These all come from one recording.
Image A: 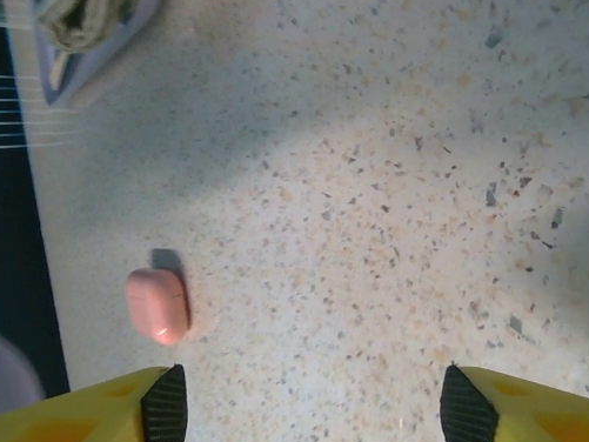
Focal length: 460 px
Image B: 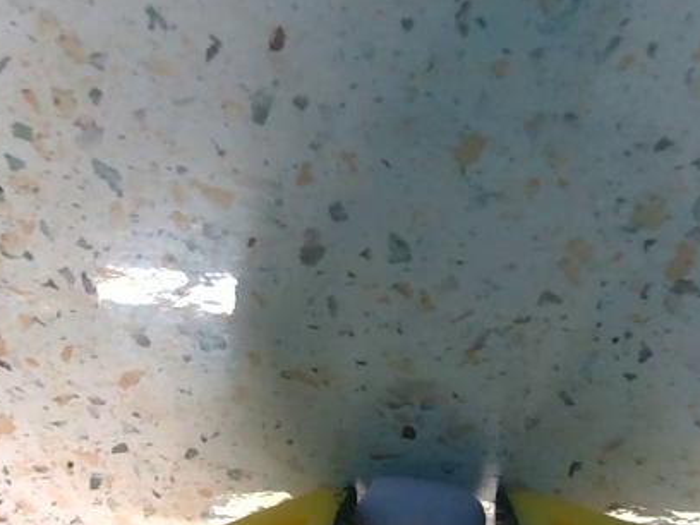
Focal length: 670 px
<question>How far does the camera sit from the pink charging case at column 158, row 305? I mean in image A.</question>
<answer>26.4 cm</answer>
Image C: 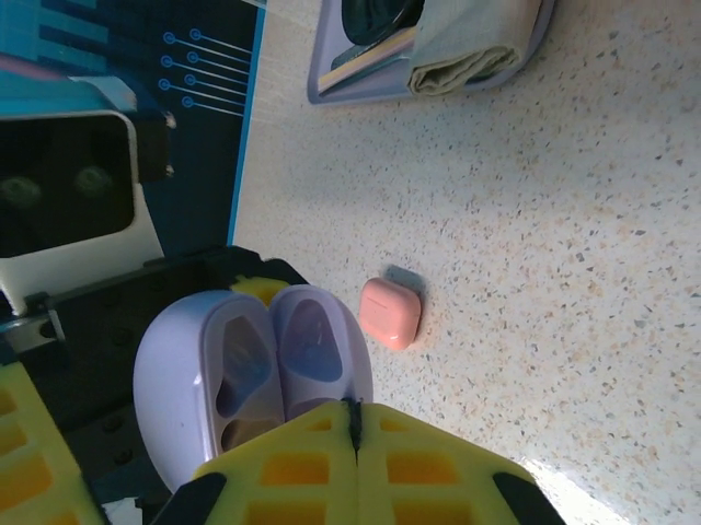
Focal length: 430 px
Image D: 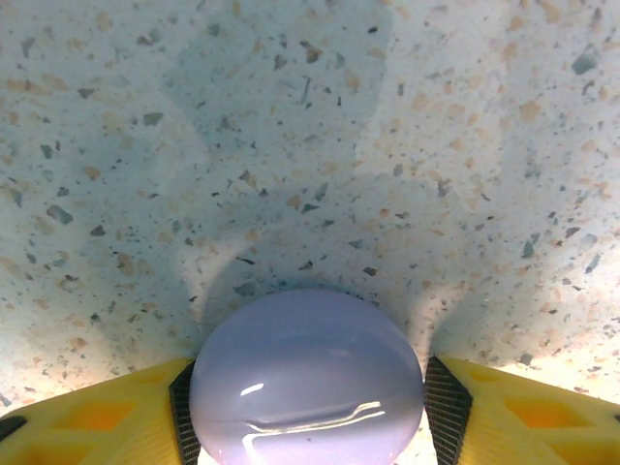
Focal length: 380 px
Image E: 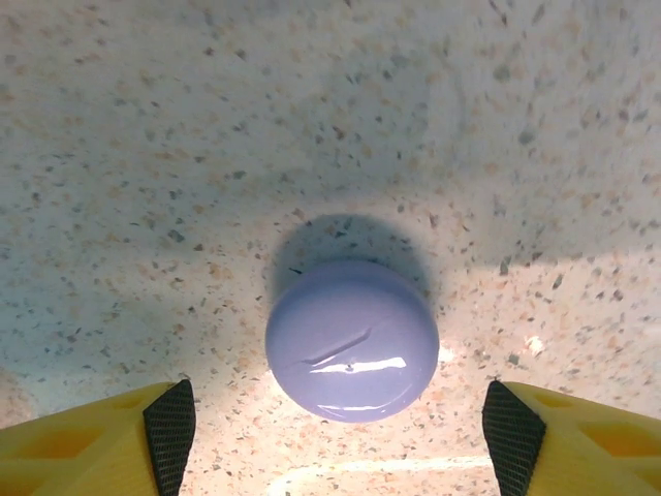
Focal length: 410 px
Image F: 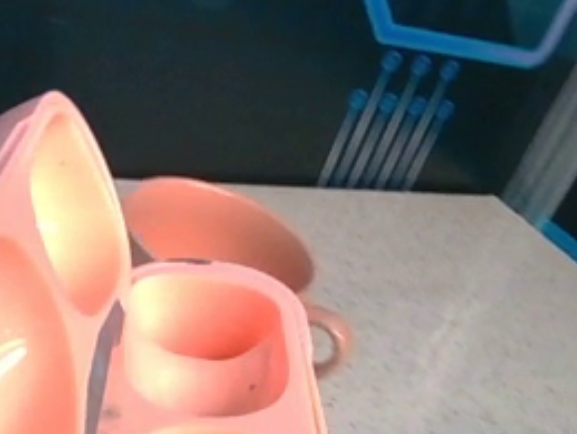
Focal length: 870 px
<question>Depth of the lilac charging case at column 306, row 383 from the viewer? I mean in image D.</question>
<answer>7.3 cm</answer>
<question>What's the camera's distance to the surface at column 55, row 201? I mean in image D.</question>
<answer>7.4 cm</answer>
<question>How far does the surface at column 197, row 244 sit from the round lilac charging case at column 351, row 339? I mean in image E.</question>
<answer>5.5 cm</answer>
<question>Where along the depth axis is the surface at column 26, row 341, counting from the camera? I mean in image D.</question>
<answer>8.8 cm</answer>
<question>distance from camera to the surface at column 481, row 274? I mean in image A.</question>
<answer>11.6 cm</answer>
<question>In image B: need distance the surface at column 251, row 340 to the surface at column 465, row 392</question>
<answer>2.7 cm</answer>
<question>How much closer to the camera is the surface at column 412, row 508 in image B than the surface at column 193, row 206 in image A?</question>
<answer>16.4 cm</answer>
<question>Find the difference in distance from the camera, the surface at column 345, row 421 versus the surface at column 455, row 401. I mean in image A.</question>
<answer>8.6 cm</answer>
